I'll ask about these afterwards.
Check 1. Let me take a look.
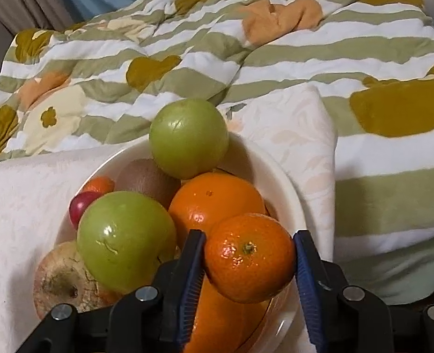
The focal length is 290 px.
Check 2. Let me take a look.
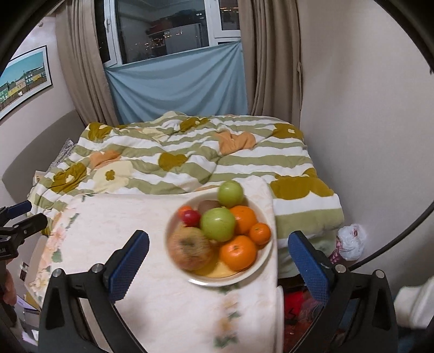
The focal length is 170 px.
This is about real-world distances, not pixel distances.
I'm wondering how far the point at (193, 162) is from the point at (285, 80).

1.018 meters

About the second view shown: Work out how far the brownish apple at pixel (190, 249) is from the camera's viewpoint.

0.234 meters

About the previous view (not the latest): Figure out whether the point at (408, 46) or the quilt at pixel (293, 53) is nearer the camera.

The point at (408, 46)

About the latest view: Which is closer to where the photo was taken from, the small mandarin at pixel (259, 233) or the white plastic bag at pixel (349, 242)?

The small mandarin

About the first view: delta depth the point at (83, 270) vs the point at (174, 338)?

0.083 meters

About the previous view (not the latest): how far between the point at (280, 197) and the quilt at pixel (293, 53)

0.531 meters

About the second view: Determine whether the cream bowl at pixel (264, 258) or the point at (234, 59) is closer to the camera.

The cream bowl at pixel (264, 258)

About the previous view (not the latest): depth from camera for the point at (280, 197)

0.169 meters

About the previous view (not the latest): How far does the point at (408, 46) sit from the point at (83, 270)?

0.662 meters

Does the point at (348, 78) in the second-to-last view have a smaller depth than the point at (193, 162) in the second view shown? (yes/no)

Yes

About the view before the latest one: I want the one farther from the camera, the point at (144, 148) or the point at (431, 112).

The point at (431, 112)

